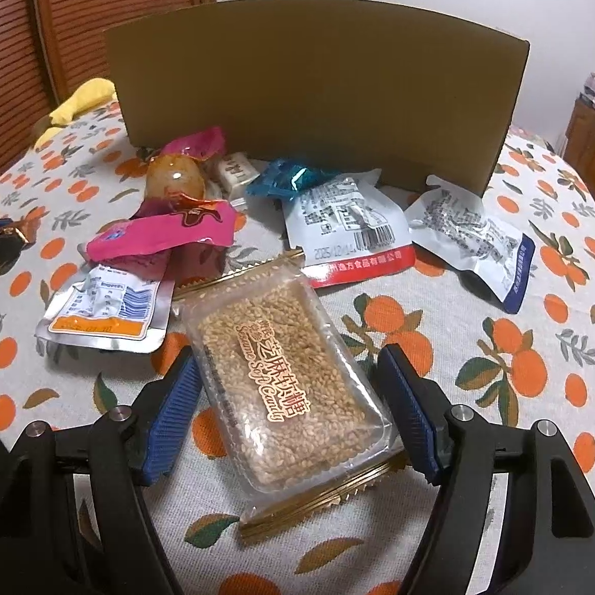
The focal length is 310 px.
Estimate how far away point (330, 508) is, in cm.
8.4
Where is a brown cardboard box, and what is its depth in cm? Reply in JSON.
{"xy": [347, 84], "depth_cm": 15.8}
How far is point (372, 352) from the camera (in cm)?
12.5
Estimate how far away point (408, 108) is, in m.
0.156
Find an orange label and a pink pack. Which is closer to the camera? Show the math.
Orange label: at (285, 400), depth: about 9.3 cm
Pink pack: at (208, 220), depth: about 13.8 cm
Depths: 9.3 < 13.8
Closer to the camera: orange label
